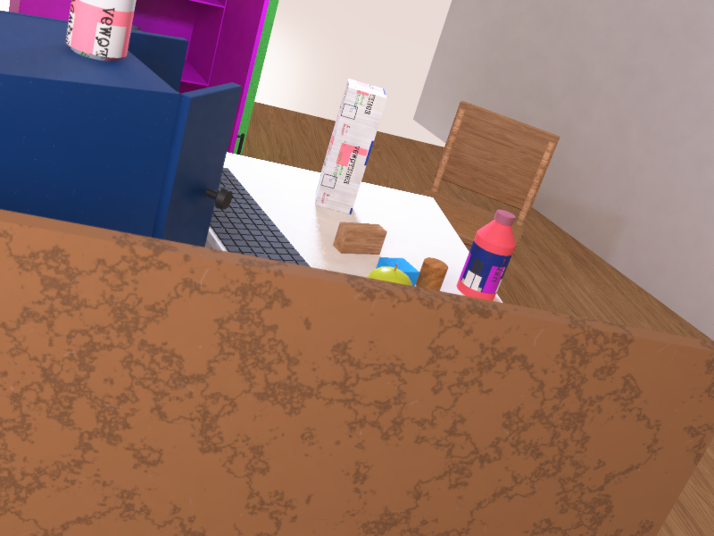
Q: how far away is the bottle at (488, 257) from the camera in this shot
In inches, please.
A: 48.4 inches
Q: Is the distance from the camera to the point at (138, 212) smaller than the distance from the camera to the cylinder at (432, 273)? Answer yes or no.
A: Yes
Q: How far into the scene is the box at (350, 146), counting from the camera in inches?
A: 54.4 inches
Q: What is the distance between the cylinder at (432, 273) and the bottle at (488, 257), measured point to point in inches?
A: 3.6 inches
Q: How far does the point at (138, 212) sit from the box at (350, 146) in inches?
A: 22.2 inches
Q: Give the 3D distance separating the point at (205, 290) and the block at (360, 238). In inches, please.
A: 25.5 inches
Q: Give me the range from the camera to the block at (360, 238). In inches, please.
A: 50.1 inches
